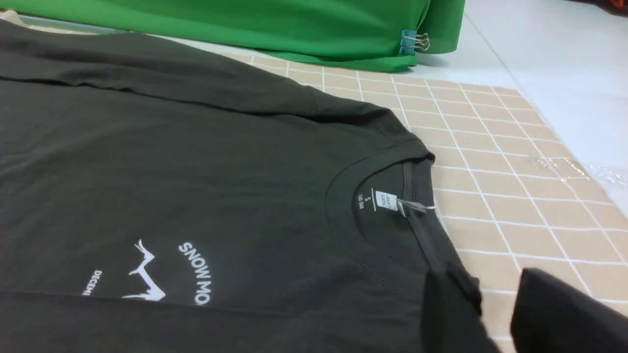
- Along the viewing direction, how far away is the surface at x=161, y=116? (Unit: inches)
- 18.1 in
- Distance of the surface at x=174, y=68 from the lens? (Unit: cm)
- 50.5 cm
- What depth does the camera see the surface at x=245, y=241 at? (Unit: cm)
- 33.3 cm
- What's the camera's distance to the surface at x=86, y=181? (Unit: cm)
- 36.5 cm
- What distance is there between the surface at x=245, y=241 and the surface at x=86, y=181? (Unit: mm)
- 146 mm
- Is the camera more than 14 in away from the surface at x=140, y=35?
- yes
